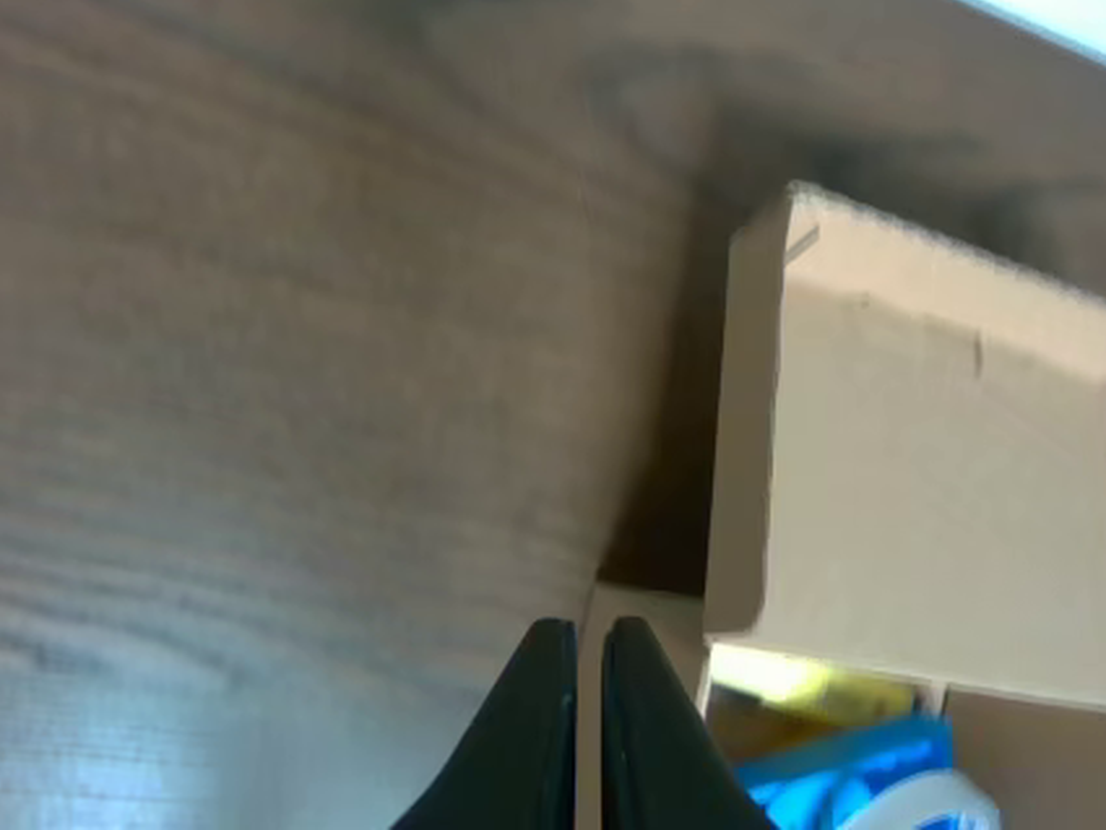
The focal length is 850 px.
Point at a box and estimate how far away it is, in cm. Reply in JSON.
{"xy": [979, 529], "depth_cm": 29.8}
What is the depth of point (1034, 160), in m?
0.42
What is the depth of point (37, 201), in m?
0.28
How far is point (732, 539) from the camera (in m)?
0.26
